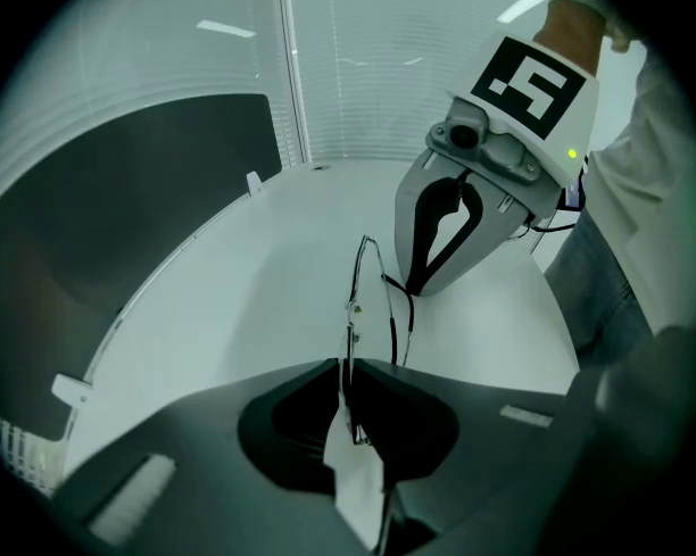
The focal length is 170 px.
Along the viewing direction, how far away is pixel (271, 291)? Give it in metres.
The camera's distance to pixel (271, 291) comes out to 0.178 m.

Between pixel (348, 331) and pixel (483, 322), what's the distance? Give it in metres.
From pixel (348, 331) to pixel (483, 322) it is 0.132 m.

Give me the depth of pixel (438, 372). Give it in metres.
Pixel (438, 372) sits 0.117 m from the camera.

